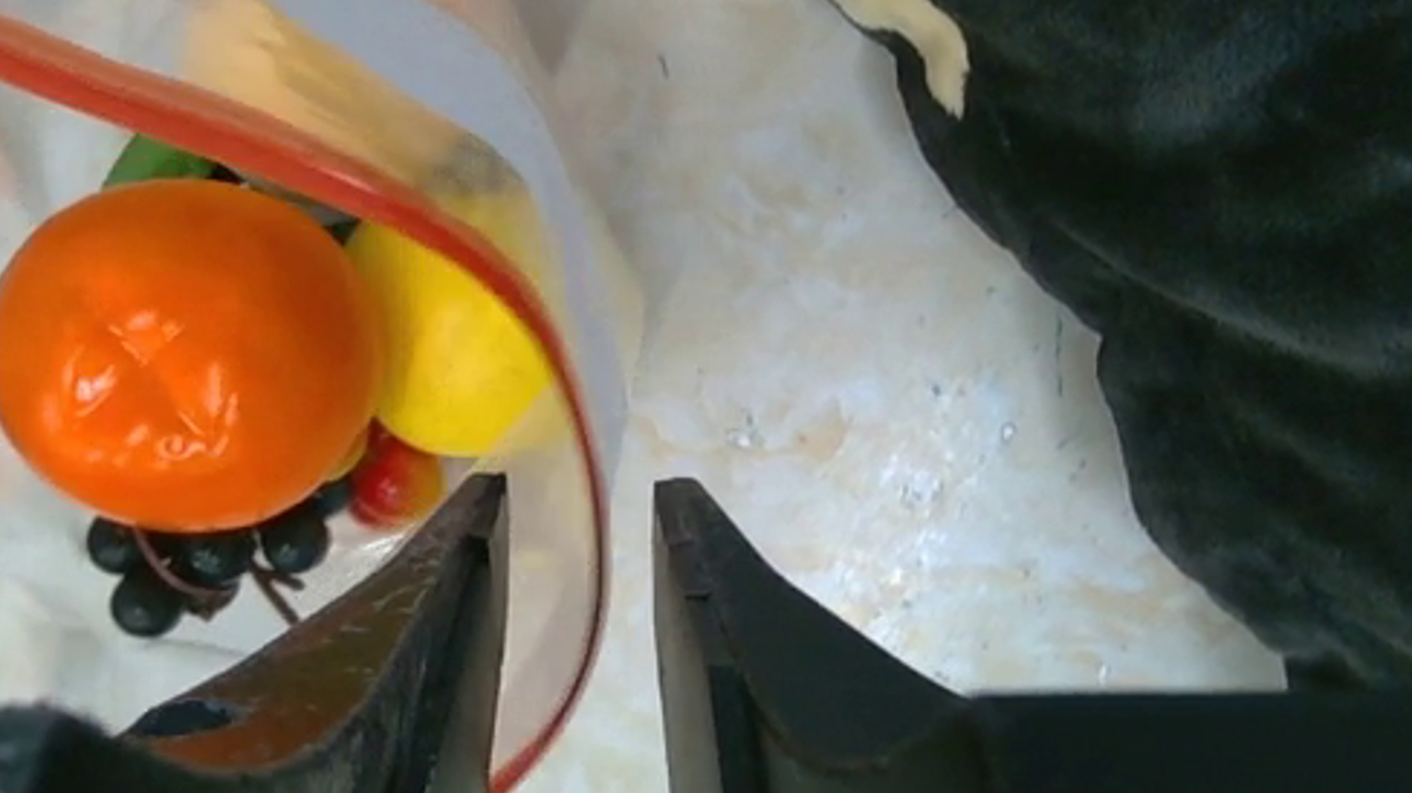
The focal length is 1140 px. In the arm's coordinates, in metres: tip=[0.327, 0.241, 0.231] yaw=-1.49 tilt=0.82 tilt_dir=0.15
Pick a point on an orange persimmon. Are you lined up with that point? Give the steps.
Orange persimmon: pixel (183, 325)
Spot straight below the gripper: (638, 355)
Error right in the image ≈ -0.086 m
Error up in the image ≈ 0.016 m
Image right, in the arm's axes = (cos(yaw), sin(yaw)) = (cos(-1.49), sin(-1.49)) = (0.081, -0.997)
Image up, in the arm's axes = (-sin(yaw), cos(yaw)) = (0.997, 0.081)
Move = error right × image right + error up × image up = -0.086 × (0.081, -0.997) + 0.016 × (0.997, 0.081) = (0.009, 0.087) m
New position = tip + move = (0.327, 0.241) + (0.009, 0.087) = (0.336, 0.328) m
Length of the move = √(0.009² + 0.087²) = 0.087 m
Lined up (within 0.02 m)? 0.087 ≥ 0.02, so no
